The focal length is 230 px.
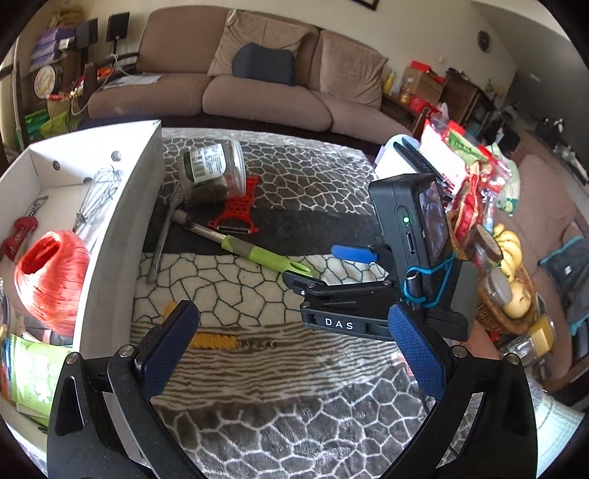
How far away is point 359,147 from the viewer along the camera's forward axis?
3.839 ft

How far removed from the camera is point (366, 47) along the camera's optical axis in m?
1.163

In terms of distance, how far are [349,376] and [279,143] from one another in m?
0.513

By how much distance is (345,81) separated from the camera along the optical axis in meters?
1.261

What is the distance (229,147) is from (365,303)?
255mm

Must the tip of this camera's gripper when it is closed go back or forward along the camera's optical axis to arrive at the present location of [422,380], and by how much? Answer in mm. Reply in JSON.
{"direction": "back", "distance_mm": 66}

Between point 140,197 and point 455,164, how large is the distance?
22.77 inches

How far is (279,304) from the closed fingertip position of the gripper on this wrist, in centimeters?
13.3

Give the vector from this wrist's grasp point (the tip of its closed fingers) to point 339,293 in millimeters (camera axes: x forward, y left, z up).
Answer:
(32, -35, -7)

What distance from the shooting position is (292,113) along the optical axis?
3.134 ft

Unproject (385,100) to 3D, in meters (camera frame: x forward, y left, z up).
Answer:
(1.417, -0.712, 1.052)

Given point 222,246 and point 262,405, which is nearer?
point 262,405

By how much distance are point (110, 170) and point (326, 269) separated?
38.1cm

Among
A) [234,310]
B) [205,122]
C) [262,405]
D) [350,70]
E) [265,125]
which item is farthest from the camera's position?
[350,70]

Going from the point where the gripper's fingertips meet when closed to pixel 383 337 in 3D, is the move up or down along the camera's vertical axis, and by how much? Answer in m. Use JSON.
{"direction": "down", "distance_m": 0.034}

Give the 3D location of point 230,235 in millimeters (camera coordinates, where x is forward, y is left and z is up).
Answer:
(304, 85, 3)

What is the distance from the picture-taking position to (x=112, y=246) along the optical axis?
0.464 ft

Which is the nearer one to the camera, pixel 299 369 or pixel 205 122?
pixel 299 369

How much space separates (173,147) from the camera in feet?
1.364

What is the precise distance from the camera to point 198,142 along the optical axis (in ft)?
1.474

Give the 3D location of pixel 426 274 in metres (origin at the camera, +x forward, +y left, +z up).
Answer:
(0.116, -0.079, -0.022)

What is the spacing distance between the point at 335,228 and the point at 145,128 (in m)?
0.341

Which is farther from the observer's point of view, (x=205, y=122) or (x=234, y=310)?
(x=205, y=122)

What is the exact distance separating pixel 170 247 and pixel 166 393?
179 mm

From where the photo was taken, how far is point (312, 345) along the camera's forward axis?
230 mm

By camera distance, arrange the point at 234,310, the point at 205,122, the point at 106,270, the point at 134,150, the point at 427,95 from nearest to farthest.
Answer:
the point at 106,270
the point at 234,310
the point at 134,150
the point at 205,122
the point at 427,95

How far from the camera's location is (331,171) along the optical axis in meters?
0.506
